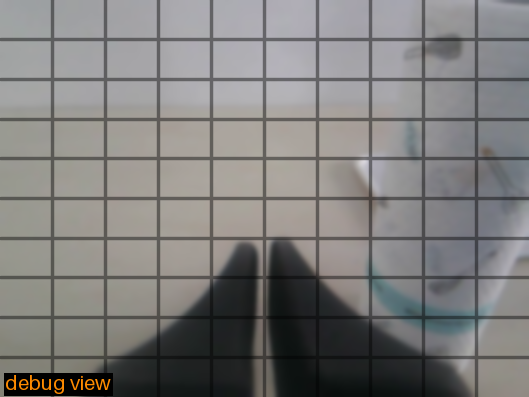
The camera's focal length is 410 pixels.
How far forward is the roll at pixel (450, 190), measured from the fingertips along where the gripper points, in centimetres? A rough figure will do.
8 cm
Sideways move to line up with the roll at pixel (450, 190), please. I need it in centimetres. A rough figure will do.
Right by 9 cm
